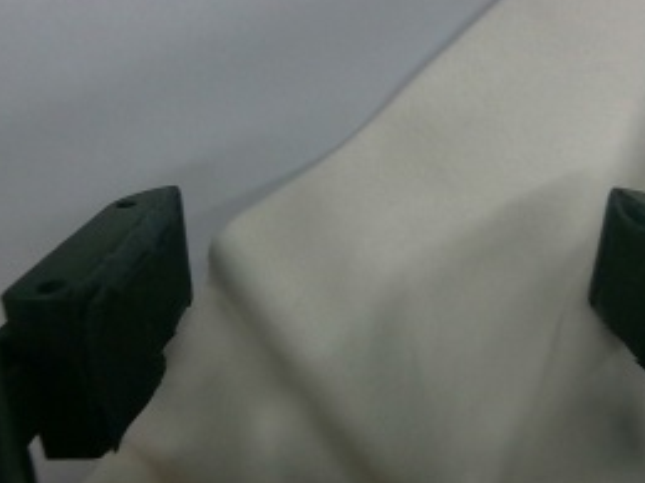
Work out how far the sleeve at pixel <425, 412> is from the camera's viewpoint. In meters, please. 0.105 m
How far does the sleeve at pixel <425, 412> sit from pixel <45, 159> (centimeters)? 9.6 cm
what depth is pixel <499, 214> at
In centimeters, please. 10.8 cm
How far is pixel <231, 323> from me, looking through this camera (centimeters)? 11.2 cm
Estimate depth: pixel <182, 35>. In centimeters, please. 12.1 cm
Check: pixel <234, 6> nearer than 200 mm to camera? yes
